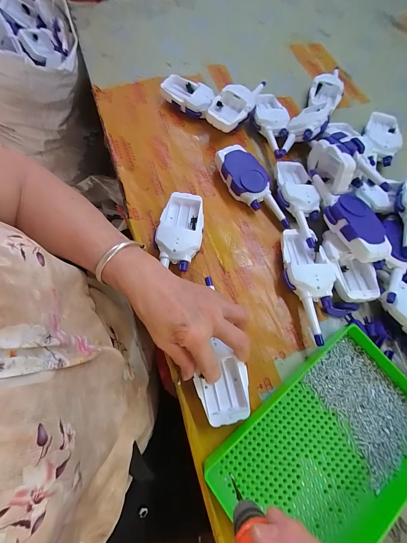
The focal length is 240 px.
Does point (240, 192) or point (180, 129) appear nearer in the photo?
point (240, 192)

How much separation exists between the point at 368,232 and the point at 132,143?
412 millimetres

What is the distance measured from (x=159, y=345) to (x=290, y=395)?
0.172 meters

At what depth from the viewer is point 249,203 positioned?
39.1cm

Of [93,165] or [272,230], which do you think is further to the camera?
[93,165]

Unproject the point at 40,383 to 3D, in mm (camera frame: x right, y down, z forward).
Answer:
(-122, 84, 179)

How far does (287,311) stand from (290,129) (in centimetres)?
33.0

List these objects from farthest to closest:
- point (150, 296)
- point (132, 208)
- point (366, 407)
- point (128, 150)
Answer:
point (128, 150) → point (132, 208) → point (366, 407) → point (150, 296)

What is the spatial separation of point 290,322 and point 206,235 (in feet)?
0.581

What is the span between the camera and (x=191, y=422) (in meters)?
0.280

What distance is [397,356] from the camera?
313 mm

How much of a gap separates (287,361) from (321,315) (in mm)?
86

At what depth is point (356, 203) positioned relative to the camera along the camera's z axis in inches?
13.64

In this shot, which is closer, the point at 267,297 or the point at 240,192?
the point at 267,297

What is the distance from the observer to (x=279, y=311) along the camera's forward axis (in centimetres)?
33.7

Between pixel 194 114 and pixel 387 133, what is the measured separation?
0.366 metres

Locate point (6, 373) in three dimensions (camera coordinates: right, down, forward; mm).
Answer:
(-137, 71, 166)

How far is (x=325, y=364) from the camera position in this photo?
0.299m

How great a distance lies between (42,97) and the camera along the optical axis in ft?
1.680

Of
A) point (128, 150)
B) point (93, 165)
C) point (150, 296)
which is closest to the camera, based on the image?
point (150, 296)

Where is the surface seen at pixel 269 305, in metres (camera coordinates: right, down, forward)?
(0.094, 0.048, 0.339)

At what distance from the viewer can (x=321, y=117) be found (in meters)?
0.410

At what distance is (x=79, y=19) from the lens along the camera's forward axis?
0.535 metres
